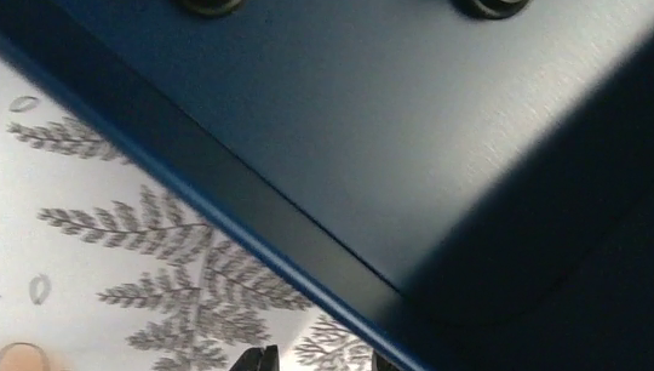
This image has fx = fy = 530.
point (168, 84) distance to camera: 11 centimeters
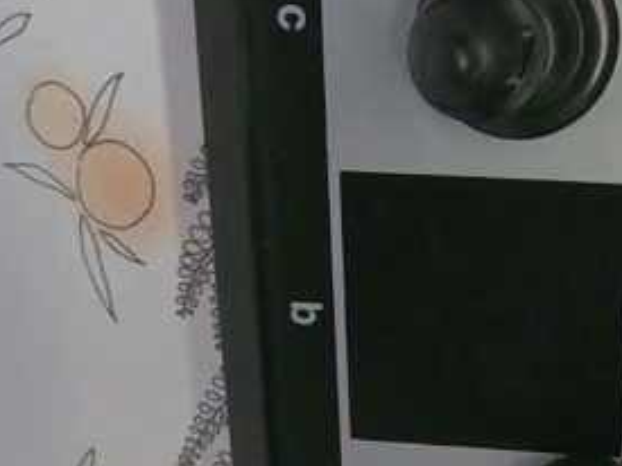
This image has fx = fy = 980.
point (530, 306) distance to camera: 10 centimeters
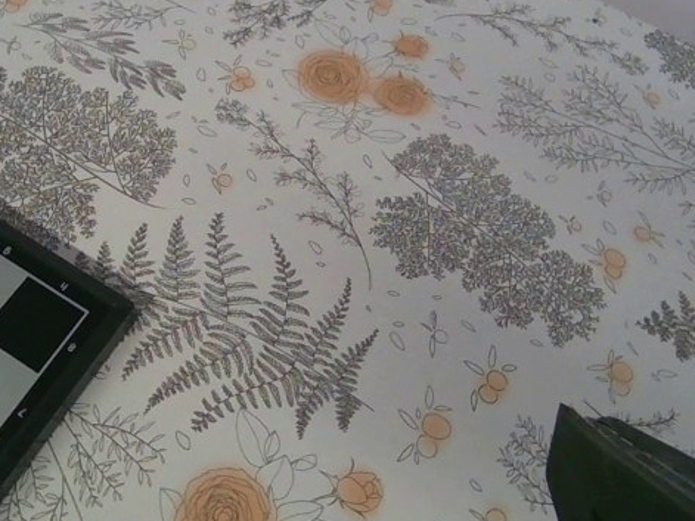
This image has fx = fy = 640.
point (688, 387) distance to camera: 32 centimeters
